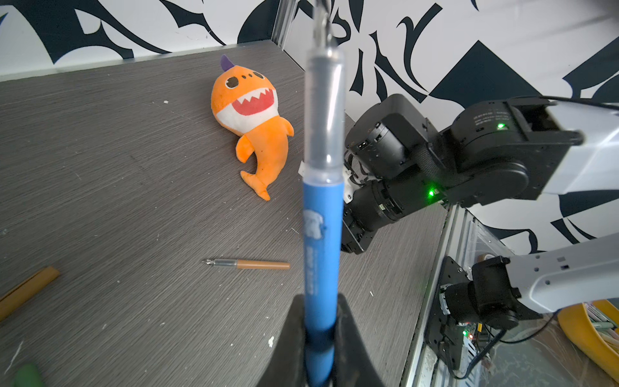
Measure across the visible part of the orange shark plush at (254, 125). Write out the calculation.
Actual size ≈ 23.2 cm
Edges: (223, 55), (277, 175)
Size in pixels = sqrt((277 - 223)^2 + (175 - 55)^2) = 132 px
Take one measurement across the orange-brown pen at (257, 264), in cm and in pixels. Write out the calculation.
Actual size ≈ 12.5 cm
Edges: (201, 261), (289, 267)
Size in pixels = sqrt((289 - 201)^2 + (267 - 261)^2) = 88 px
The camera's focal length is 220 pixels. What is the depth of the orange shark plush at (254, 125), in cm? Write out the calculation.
Depth = focal length * actual size / size in pixels = 220 * 23.2 / 132 = 38.7 cm
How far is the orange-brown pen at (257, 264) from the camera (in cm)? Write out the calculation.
Depth = focal length * actual size / size in pixels = 220 * 12.5 / 88 = 31.2 cm
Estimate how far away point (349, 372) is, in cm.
5.8
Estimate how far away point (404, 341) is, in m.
0.366
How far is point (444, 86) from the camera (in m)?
0.532
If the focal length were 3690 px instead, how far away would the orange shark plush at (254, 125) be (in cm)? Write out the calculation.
Depth = focal length * actual size / size in pixels = 3690 * 23.2 / 132 = 648.5 cm
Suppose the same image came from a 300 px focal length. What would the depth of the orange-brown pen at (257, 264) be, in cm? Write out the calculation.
Depth = focal length * actual size / size in pixels = 300 * 12.5 / 88 = 42.6 cm
